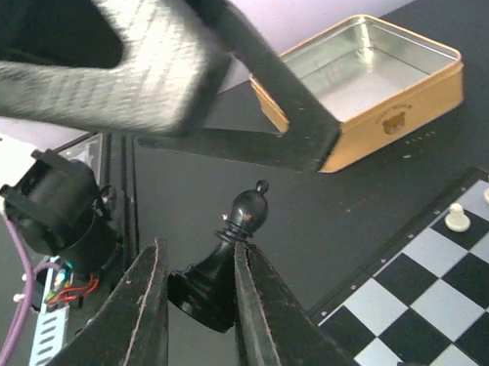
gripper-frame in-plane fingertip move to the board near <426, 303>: 16 centimetres right / 16 centimetres down
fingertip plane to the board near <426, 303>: 12 centimetres
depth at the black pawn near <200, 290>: 9 centimetres
